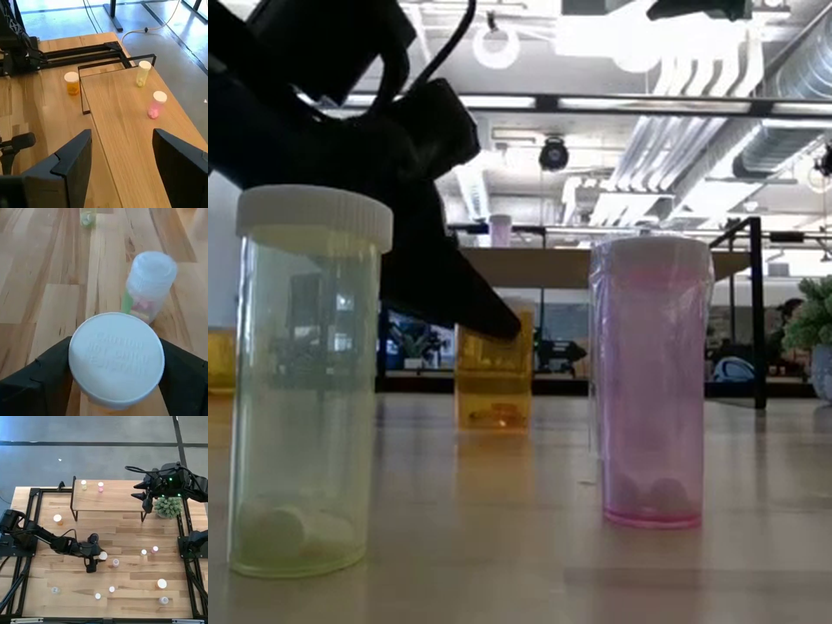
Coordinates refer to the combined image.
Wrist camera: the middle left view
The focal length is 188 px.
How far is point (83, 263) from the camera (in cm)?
21.7
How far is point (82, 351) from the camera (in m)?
0.087
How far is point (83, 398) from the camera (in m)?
0.137
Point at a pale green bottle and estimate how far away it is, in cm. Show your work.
Pixel: (147, 289)
Edge pixels: (128, 276), (168, 294)
Size in the image = sqrt((168 - 128)**2 + (294 - 276)**2) = 44 px
Actual size ~ 3.3 cm
Distance from the camera = focal length * actual size / size in the image = 188 * 3.3 / 44 = 14.1 cm
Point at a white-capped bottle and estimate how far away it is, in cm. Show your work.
Pixel: (117, 359)
Edge pixels: (88, 318), (144, 398)
Size in the image = sqrt((144 - 88)**2 + (398 - 318)**2) = 98 px
Actual size ~ 4.5 cm
Distance from the camera = focal length * actual size / size in the image = 188 * 4.5 / 98 = 8.6 cm
